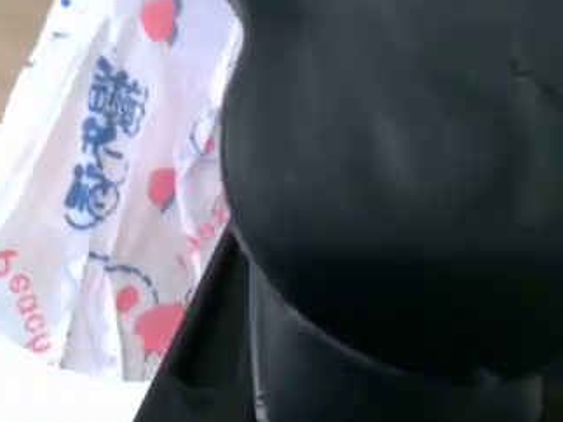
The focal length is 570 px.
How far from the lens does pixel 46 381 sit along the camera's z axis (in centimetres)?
28.4

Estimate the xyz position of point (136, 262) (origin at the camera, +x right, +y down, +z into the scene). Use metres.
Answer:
(-0.090, 0.033, 0.360)

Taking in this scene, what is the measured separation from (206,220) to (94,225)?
0.07m

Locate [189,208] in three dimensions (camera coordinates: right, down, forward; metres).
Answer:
(-0.056, -0.001, 0.354)

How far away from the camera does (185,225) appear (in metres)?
0.35

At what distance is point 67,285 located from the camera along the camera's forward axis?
342mm

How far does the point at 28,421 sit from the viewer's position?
0.877 feet

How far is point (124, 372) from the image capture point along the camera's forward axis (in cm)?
33.3

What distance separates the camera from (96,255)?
1.154 ft

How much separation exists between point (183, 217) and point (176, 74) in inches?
3.53

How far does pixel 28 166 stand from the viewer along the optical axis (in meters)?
0.33

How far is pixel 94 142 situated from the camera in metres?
0.34

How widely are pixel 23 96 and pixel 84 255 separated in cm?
9.5

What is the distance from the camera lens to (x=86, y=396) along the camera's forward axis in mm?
279

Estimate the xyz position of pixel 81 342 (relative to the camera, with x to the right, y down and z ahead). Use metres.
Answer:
(-0.117, 0.078, 0.338)
